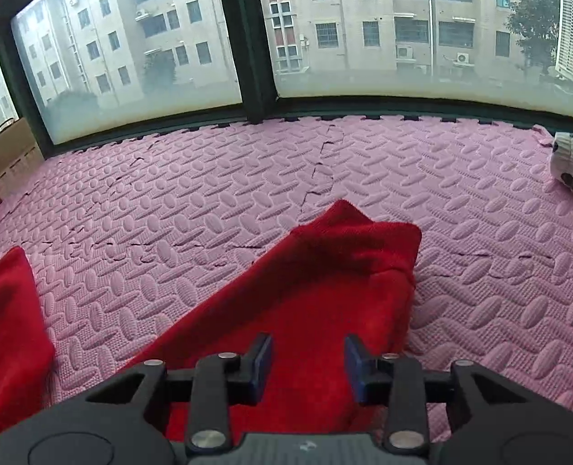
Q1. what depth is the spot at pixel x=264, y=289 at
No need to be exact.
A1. about 19 cm

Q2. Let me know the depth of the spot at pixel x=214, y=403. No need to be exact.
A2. about 7 cm

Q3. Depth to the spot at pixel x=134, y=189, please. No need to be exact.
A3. about 40 cm

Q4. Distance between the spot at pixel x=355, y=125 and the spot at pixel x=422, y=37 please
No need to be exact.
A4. about 18 cm

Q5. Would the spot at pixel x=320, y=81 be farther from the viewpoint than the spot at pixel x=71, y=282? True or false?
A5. true

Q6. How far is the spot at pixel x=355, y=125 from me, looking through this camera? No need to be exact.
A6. about 43 cm

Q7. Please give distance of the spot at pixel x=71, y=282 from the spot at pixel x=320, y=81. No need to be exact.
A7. about 44 cm

